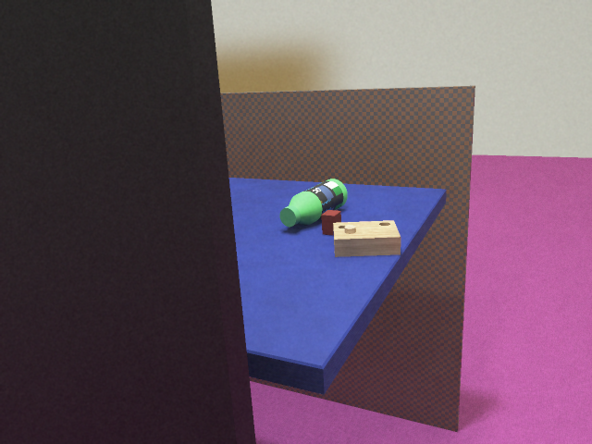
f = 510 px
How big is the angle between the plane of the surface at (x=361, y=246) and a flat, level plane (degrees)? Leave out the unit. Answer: 90
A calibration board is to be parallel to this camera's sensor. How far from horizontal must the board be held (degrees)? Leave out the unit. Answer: 72
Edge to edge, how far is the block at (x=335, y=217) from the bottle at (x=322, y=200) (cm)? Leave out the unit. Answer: 2
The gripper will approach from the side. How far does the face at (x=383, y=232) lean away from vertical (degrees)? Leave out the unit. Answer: 89
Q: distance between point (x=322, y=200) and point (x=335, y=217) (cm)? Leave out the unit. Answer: 7
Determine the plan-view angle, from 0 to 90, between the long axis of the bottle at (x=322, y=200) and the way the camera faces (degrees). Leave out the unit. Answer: 34
